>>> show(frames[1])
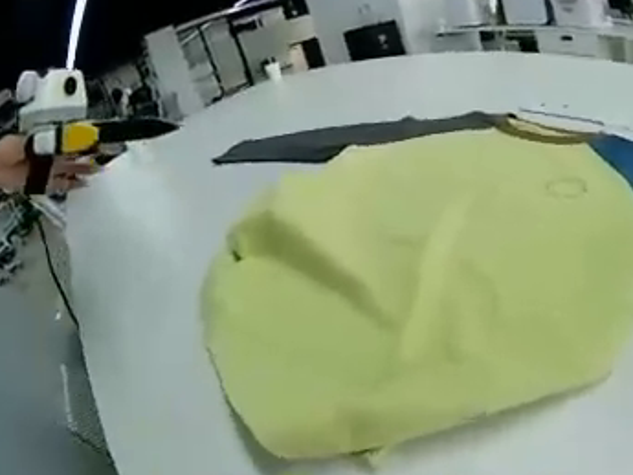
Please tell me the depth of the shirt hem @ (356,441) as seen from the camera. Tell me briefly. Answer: Somewhere near 14.4 centimeters.
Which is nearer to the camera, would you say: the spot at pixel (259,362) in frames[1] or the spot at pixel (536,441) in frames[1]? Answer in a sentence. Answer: The spot at pixel (536,441) in frames[1] is closer to the camera.
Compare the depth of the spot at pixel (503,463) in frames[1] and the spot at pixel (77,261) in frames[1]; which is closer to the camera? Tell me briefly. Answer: Closer: the spot at pixel (503,463) in frames[1]
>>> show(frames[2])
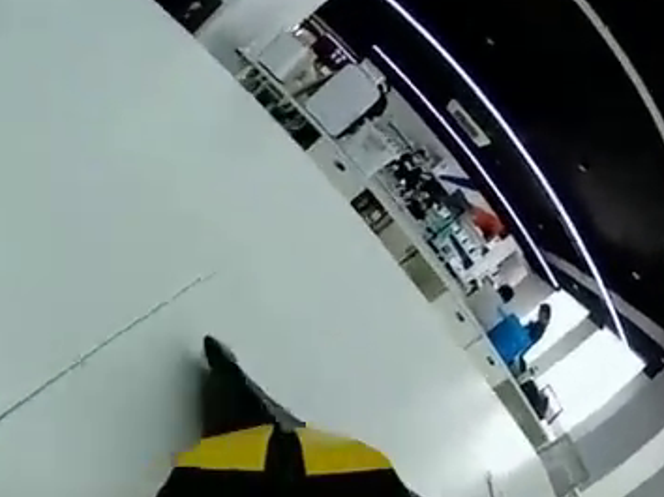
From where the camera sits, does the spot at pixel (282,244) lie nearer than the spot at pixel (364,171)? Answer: yes
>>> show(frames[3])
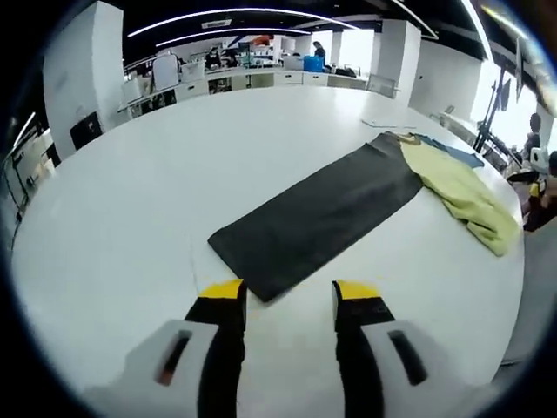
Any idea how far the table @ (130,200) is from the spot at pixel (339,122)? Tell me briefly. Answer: Roughly 48.0 centimeters in a straight line.
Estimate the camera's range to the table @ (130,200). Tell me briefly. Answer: Around 19.9 centimeters.
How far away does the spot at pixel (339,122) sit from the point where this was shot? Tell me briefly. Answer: Close to 42.7 centimeters.
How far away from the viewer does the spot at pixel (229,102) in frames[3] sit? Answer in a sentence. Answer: The depth is 55.9 centimeters.
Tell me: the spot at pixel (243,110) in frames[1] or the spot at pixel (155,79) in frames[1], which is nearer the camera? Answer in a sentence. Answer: I'd say the spot at pixel (243,110) in frames[1].
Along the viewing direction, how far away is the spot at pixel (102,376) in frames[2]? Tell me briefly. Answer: 12.2 centimeters.
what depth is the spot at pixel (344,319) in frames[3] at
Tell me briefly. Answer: 7.1 centimeters or so.
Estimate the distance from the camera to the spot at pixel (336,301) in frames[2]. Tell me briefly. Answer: Estimated at 39.8 centimeters.
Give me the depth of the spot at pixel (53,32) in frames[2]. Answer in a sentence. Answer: That's 26.3 centimeters.
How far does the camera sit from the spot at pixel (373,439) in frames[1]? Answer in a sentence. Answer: The spot at pixel (373,439) in frames[1] sits about 14.2 centimeters away.
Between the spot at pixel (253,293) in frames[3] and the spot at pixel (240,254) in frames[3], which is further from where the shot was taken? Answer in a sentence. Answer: The spot at pixel (240,254) in frames[3] sits farther back.
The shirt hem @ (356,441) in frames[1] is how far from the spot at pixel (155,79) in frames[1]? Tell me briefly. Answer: About 609.0 centimeters apart.
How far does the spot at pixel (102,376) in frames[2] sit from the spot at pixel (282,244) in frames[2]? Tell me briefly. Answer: Close to 26.6 centimeters.
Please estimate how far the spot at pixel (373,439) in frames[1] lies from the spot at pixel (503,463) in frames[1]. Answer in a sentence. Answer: The distance is about 5.5 centimeters.
